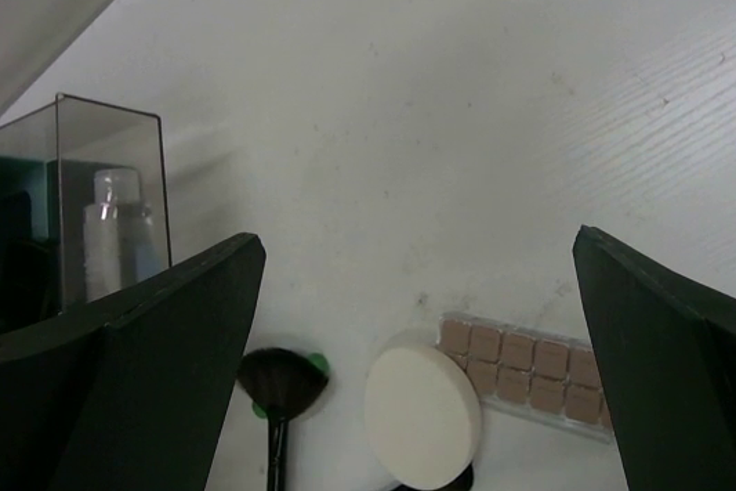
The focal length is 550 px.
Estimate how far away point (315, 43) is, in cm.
44.1
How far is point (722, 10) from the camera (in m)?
0.305
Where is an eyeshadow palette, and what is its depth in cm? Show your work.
Position in the image: (536, 375)
Edge pixels: (516, 414), (540, 332)
Size in the image = √((540 - 516)² + (414 - 332)²) = 85 px
Real size ≈ 5.3 cm
Depth = focal length × real size / size in the image = 550 × 5.3 / 85 = 34.3 cm
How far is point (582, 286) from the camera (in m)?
0.145
